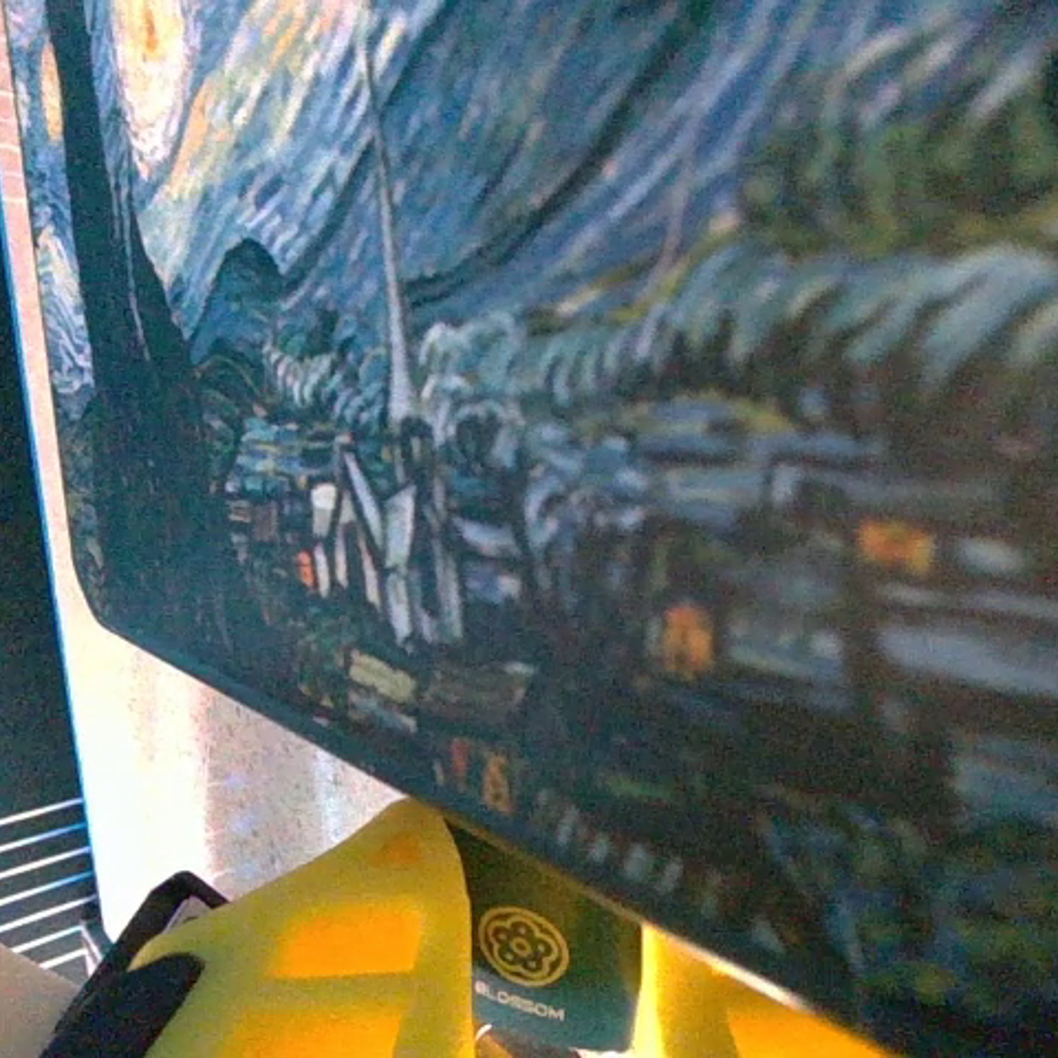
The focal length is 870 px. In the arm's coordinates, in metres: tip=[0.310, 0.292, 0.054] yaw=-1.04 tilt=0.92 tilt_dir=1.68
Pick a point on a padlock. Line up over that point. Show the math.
Padlock: at (545, 970)
Going straight down, the gripper lands at: (810, 751)
Offset right in the picture ≈ 0.009 m (as if seen from straight overhead; perspective puts the point's pixel left of the landing spot)
Offset up in the picture ≈ -0.005 m
Picture right, in the arm's axes = (cos(yaw), sin(yaw)) = (cos(-1.04), sin(-1.04)) = (0.506, -0.862)
Picture up, in the arm's axes = (-sin(yaw), cos(yaw)) = (0.862, 0.506)
Move = offset right × picture right + offset up × picture up = 0.009 × (0.506, -0.862) + (-0.005) × (0.862, 0.506) = (0.000, -0.010) m
Target = tip + move = (0.310, 0.292) + (0.000, -0.010) = (0.310, 0.282) m
Distance to move = √(0.000² + (-0.010)²) = 0.010 m
Already lined up (within 0.02 m)? 0.010 < 0.02, so yes
